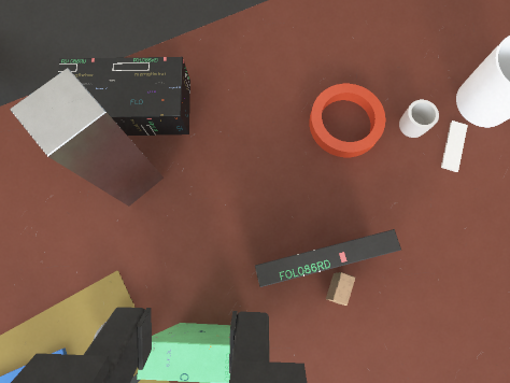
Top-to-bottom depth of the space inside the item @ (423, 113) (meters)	0.03m
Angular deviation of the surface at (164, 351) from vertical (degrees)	90 degrees
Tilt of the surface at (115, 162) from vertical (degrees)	0 degrees
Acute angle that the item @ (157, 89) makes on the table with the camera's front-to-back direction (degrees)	89 degrees
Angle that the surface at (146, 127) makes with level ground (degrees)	90 degrees
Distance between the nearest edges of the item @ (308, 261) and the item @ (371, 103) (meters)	0.12m
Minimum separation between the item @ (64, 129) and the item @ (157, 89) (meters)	0.02m
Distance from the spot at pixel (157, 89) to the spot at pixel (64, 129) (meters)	0.20m
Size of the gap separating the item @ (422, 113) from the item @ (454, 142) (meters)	0.03m
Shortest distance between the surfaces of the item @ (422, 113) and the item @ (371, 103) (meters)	0.03m
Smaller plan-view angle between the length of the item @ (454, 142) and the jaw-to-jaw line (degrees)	74 degrees
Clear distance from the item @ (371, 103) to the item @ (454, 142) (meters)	0.10m
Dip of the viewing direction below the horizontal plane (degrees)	77 degrees
